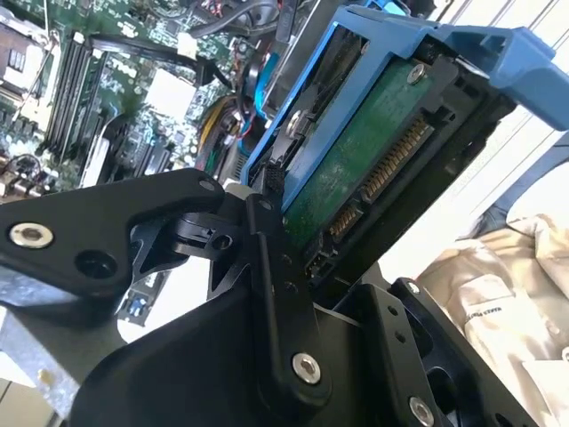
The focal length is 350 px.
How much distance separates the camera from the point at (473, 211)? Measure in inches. Roughly 20.0 inches from the viewpoint.
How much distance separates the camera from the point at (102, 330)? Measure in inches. Roughly 2.6 inches from the viewpoint.
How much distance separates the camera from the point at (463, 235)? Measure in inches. Roughly 31.6 inches from the viewpoint.
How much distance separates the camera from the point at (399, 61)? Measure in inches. Roughly 4.1 inches from the viewpoint.
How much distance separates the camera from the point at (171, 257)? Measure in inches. Roughly 3.9 inches from the viewpoint.
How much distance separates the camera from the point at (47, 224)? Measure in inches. Roughly 2.6 inches from the viewpoint.
